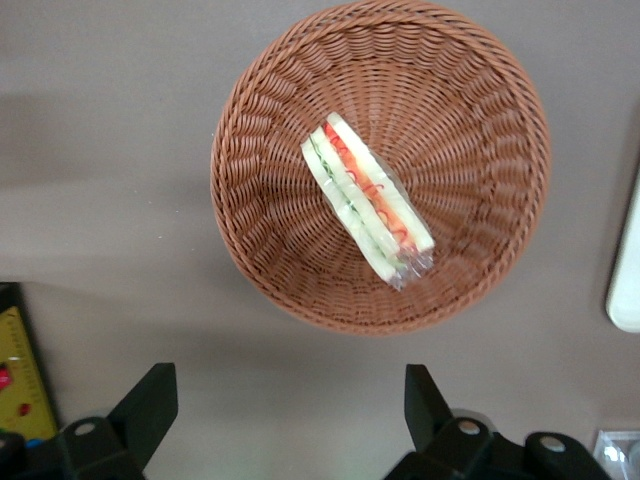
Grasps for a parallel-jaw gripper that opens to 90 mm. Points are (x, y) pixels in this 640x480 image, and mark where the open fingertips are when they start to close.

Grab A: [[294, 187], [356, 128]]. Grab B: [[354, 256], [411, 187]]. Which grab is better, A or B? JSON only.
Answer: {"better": "B", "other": "off_balance"}

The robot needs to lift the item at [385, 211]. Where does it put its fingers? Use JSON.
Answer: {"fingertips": [[340, 242], [410, 179]]}

